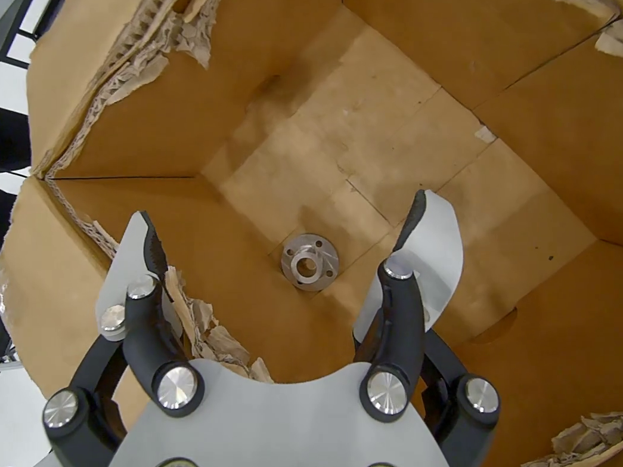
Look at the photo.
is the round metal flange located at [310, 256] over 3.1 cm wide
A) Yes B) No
A

